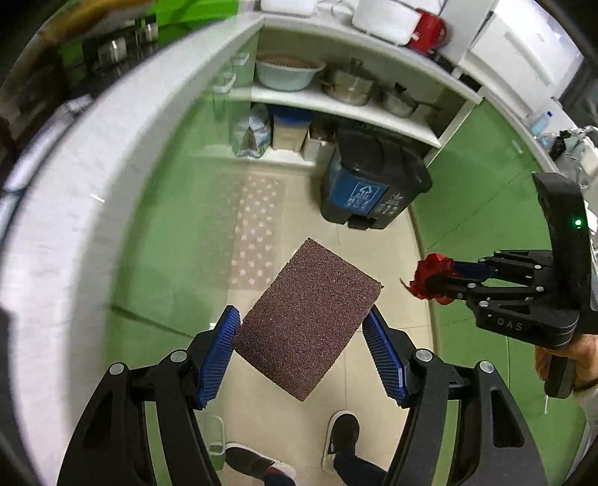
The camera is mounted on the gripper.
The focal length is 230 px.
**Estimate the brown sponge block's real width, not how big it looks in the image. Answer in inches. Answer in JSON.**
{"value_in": 1.9}

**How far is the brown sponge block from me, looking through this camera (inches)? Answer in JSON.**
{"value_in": 4.1}

